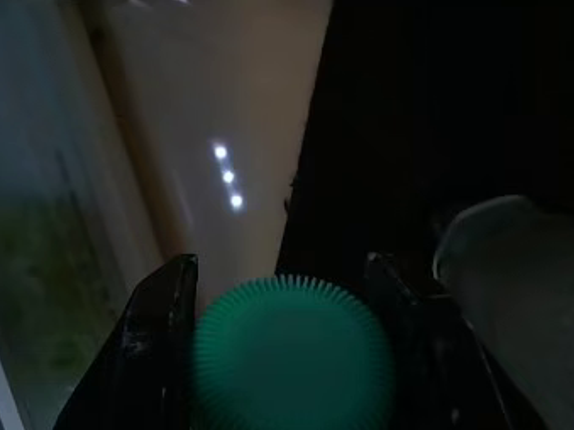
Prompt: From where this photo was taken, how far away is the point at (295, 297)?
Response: About 0.096 m

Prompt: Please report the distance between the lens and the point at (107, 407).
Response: About 0.074 m

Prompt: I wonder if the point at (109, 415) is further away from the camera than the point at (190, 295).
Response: Nope

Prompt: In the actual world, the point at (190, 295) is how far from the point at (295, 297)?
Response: About 0.015 m

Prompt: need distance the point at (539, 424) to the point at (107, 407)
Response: About 0.047 m

